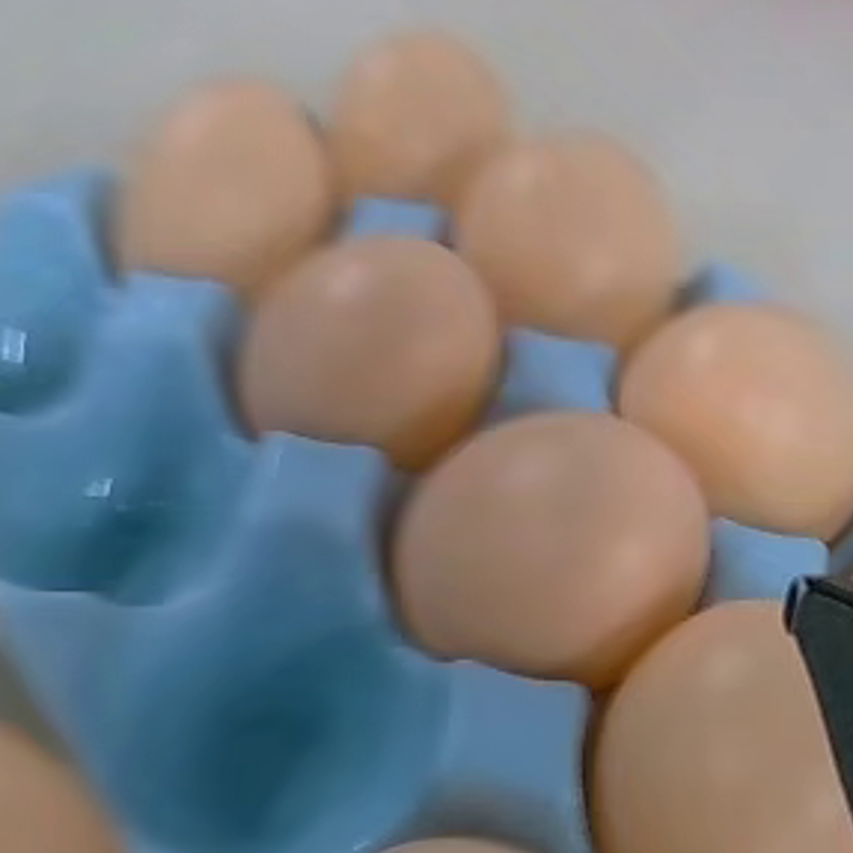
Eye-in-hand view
the corner egg at pixel (224, 200) est. width (mm) ... 39
estimated 3D distance, the light blue egg carton at pixel (212, 750) to the corner egg at pixel (224, 200) (mm) ... 105
the light blue egg carton camera distance (mm) ... 162
